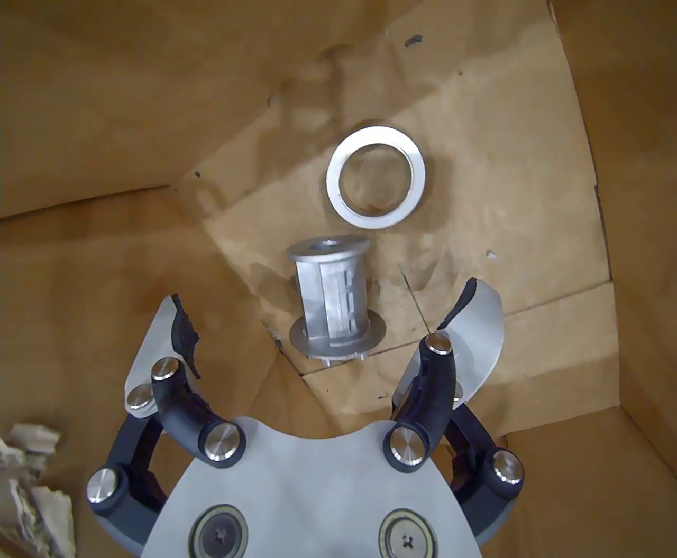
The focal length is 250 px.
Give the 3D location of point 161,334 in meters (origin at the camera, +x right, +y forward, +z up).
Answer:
(-0.060, 0.093, -0.023)

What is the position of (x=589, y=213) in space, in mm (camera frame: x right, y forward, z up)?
(142, 123, 31)

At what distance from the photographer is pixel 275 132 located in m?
0.135

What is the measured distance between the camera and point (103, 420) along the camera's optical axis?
10.1 centimetres

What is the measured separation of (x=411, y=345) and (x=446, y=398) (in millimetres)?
114

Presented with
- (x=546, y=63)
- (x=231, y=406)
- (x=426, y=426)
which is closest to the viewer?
(x=426, y=426)

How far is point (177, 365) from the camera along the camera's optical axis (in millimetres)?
78

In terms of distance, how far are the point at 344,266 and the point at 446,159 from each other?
0.250 ft

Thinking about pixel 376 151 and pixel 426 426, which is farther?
pixel 376 151

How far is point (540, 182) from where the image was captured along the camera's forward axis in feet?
0.402

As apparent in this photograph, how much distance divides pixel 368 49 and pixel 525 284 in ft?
0.505

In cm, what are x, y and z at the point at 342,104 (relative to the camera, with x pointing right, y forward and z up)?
(0.8, 12.4, 8.3)

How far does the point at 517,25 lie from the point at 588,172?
0.257 feet

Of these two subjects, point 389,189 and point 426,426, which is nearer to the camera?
point 426,426

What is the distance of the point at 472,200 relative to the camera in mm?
132

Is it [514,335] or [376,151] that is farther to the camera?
[514,335]

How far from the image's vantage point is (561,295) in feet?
0.474

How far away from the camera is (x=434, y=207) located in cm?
13.7

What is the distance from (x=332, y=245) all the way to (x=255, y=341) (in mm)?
97

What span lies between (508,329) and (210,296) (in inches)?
7.71

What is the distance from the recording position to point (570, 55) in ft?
0.311

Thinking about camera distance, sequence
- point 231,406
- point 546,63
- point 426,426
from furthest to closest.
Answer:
1. point 231,406
2. point 546,63
3. point 426,426

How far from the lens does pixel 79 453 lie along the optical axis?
0.295 ft
